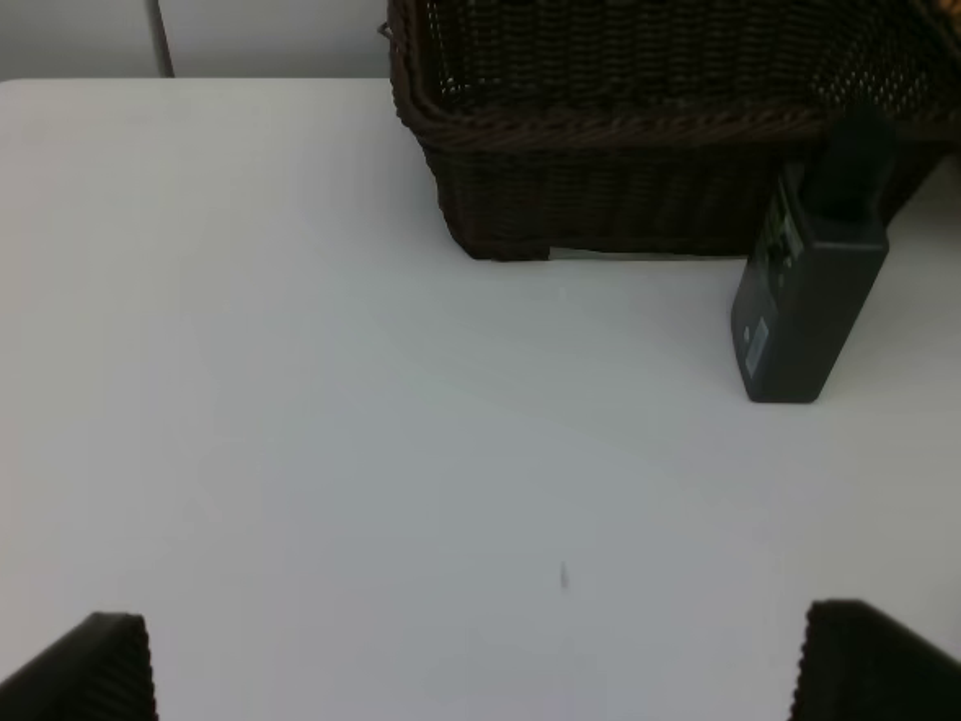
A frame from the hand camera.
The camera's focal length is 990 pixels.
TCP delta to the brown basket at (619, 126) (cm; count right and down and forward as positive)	(7.8, -1.2, 36.6)
